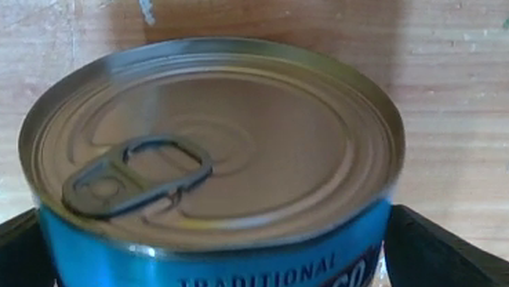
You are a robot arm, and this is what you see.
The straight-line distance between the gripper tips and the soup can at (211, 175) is 4.6 cm.
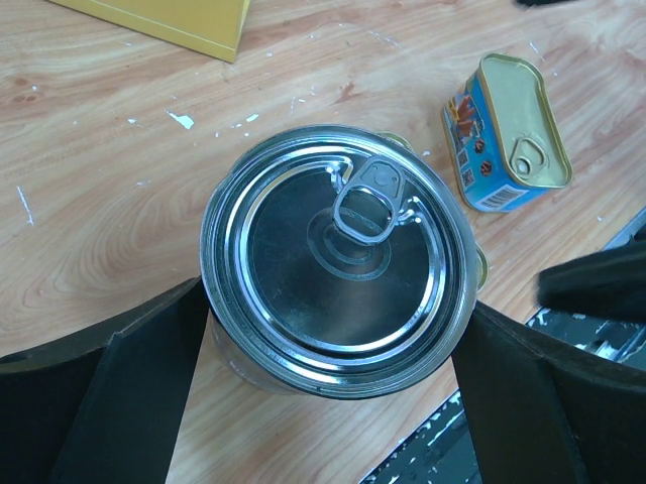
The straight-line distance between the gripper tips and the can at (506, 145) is 17.1 cm.
